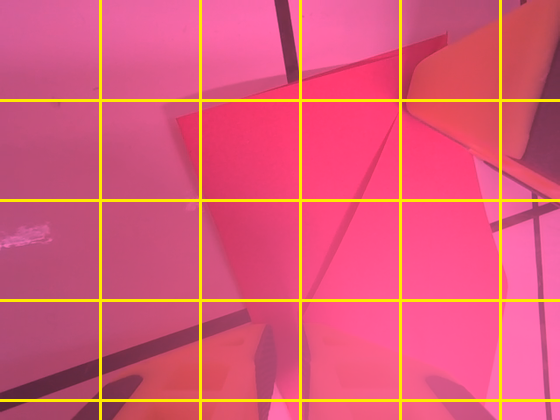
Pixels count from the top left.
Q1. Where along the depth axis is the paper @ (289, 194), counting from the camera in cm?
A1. 9.1 centimeters.

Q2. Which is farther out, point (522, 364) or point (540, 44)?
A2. I'd go with point (522, 364).

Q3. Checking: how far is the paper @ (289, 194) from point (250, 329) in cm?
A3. The distance is about 3.5 centimeters.

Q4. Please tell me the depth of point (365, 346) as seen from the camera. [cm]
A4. About 7.5 centimeters from the camera.

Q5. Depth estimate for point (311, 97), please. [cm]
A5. It's roughly 9.1 centimeters from the lens.

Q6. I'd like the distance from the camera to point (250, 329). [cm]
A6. About 8.4 centimeters.

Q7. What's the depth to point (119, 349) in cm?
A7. I'd say 7.8 centimeters.

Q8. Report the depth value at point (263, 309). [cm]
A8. Its depth is about 9.1 centimeters.

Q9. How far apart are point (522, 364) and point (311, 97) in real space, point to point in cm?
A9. approx 14.0 centimeters

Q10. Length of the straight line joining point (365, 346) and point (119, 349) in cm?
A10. Around 5.5 centimeters, point to point.

